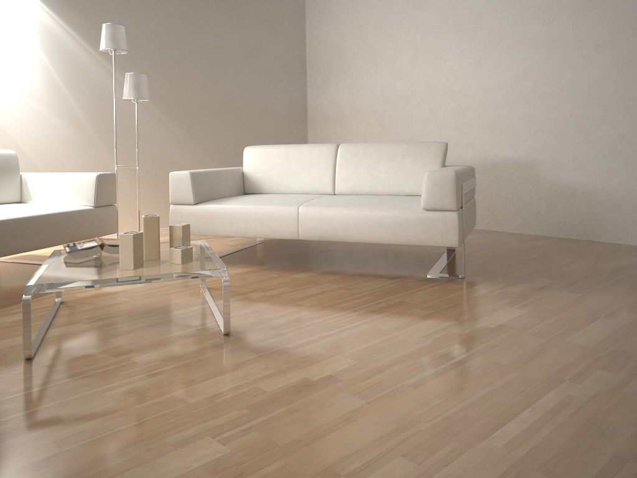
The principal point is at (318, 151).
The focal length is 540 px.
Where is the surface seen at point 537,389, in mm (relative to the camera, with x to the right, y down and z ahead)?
(626, 679, 1559)

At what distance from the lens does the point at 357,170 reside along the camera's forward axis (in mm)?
3600

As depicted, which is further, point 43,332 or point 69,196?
point 69,196

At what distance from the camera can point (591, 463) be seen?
1.19 metres

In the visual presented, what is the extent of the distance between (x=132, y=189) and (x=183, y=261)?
2798 mm

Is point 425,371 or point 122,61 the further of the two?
point 122,61

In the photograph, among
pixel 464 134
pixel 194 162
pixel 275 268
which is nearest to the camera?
pixel 275 268

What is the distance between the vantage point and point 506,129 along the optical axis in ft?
14.6

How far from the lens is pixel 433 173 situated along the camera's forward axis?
2801mm

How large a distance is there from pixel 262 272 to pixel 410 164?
3.77ft

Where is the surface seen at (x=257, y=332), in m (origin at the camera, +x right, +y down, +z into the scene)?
(-0.24, 0.69, 2.10)

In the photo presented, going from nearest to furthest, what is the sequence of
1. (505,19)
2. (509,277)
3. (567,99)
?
(509,277) → (567,99) → (505,19)

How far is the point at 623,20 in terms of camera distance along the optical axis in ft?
12.5

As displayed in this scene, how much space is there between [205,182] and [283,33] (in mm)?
2916

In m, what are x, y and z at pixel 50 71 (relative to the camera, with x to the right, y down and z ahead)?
(-2.11, -0.64, 4.30)

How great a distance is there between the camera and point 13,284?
2.94 meters

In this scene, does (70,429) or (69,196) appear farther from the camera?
(69,196)

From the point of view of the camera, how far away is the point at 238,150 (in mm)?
5523

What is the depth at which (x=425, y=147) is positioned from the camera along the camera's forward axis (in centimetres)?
349

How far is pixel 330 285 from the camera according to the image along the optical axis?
9.18 ft

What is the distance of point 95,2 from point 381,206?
3.13 m

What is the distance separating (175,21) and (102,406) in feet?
13.4

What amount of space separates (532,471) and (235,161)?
4.56 metres
